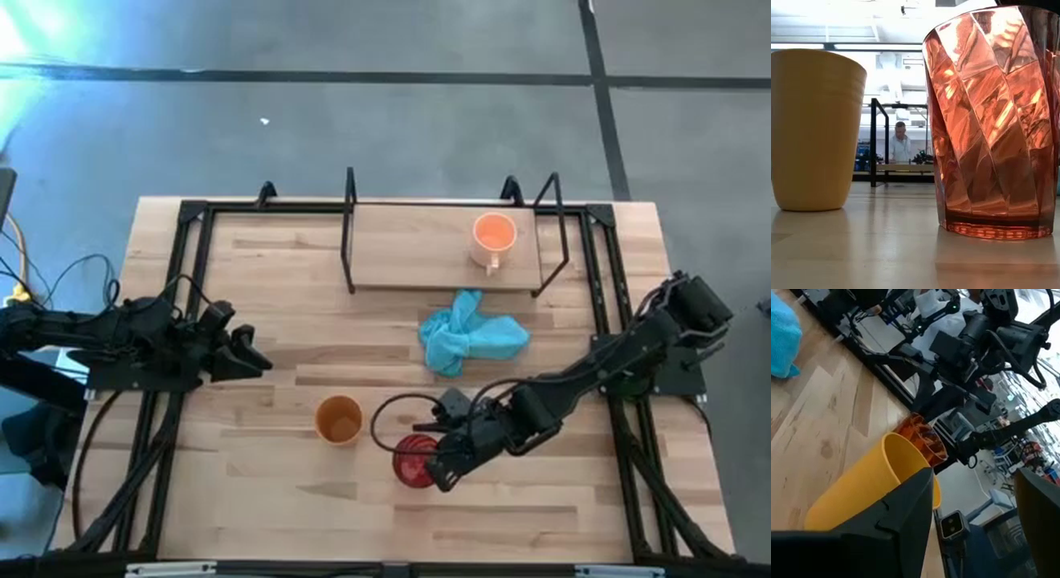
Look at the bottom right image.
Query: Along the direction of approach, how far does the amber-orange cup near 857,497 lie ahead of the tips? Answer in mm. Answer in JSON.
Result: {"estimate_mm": 99}
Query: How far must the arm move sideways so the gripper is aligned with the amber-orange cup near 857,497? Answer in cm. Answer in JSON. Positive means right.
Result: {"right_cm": -9.7}
